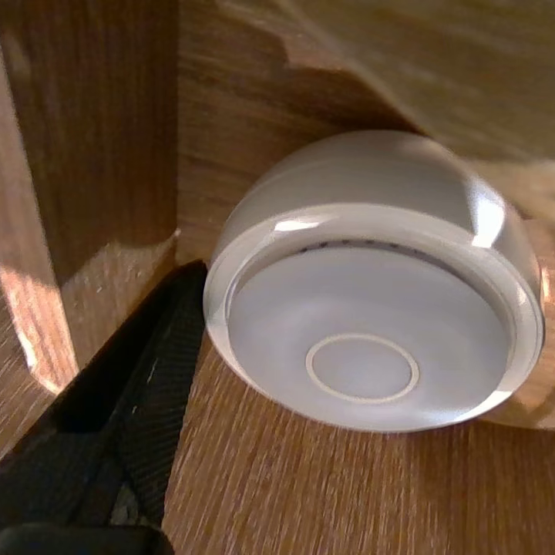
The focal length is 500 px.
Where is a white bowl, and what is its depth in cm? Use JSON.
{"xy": [371, 301], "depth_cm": 9.3}
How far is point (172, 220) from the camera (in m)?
0.168
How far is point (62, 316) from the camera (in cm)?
11.4
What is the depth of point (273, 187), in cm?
9.7
